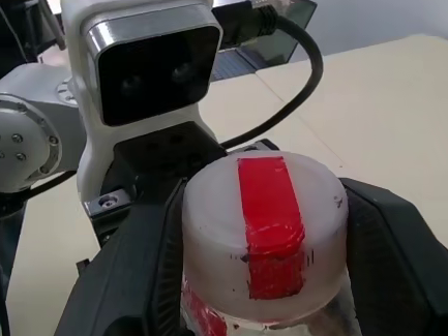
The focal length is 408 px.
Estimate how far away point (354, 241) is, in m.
0.085
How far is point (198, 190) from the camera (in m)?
0.092
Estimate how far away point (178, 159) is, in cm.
15.0
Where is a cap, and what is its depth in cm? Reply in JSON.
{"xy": [266, 215], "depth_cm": 8.2}
